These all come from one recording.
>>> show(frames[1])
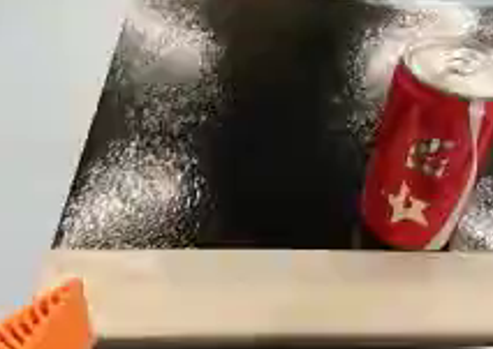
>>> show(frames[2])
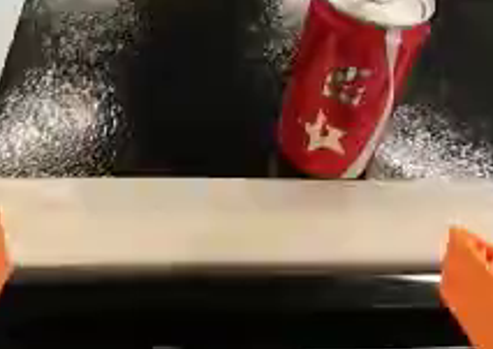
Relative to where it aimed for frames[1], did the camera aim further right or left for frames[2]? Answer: Right.
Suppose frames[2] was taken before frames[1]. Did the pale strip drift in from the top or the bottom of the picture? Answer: The top.
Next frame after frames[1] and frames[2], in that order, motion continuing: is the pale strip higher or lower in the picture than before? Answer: Higher.
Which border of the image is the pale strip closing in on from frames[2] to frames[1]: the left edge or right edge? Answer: Right edge.
